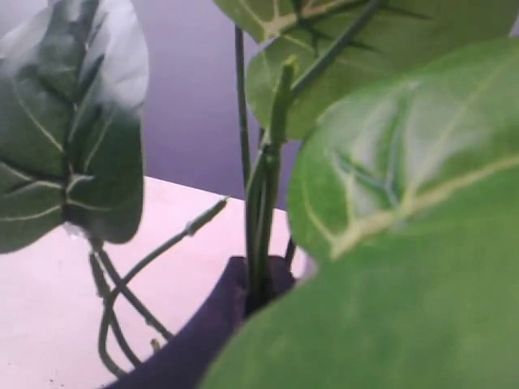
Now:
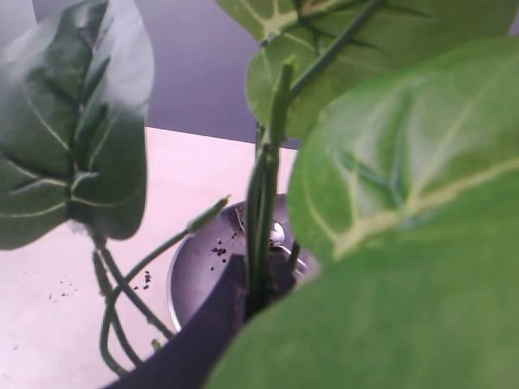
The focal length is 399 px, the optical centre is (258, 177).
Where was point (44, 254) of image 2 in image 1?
[36, 338]
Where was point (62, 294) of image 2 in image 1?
out of view
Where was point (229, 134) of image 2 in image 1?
[239, 187]
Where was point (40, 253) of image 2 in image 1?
[32, 336]
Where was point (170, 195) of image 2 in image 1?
[182, 268]
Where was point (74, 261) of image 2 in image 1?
[70, 351]
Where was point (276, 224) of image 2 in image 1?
hidden
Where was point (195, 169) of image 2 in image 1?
[209, 236]
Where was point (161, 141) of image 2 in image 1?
[173, 198]
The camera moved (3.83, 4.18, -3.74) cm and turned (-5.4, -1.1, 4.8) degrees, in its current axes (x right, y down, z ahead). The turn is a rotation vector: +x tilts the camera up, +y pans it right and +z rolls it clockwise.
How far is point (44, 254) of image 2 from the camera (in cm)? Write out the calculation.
Match in image 1: (36, 338)
Lens distortion: small
Without the rotation = (36, 338) rotated by (5.4, 1.1, -4.8) degrees = (65, 311)
Disparity in y = 311 - 254 = 57 px
Pixels from centre = 311 - 177 = 134 px
Depth = (focal length * move down - pixels from centre * move ahead) / disparity = (399 * 4.18 - 134 * (-3.74)) / 57 = (1667.82 - (-501.16)) / 57 = 2168.98 / 57 = 38.1 cm
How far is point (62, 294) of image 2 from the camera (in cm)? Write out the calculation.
Match in image 1: out of view, so can't triangulate
Depth by eye ~ 33.6 cm
